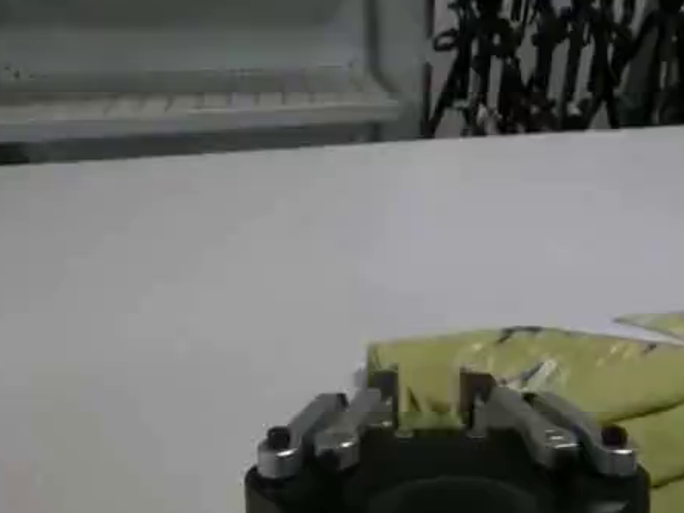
please estimate depth for the spot at pixel [223, 51]
Give it in centimeters.
131.8 cm
How much farther into the scene does the spot at pixel [674, 143] lie than the spot at pixel [165, 206] (centimeters)?
14.0 cm
What's the z-distance of the spot at pixel [624, 307] from the camera (centimeters)?
32.2 cm
